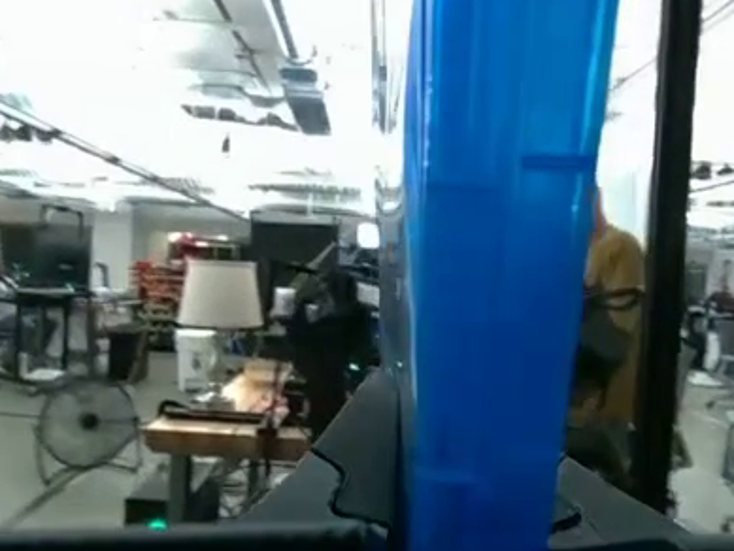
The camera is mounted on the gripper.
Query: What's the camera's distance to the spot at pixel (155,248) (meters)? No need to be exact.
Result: Approximately 5.2 metres
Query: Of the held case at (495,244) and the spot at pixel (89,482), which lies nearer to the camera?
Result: The held case at (495,244)
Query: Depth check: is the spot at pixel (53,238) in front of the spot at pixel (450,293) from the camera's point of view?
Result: Nope
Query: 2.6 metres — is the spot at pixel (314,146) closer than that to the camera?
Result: Nope
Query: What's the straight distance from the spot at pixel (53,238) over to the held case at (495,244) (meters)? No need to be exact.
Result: Approximately 5.6 metres
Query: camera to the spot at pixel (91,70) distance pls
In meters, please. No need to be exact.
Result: Approximately 4.7 metres
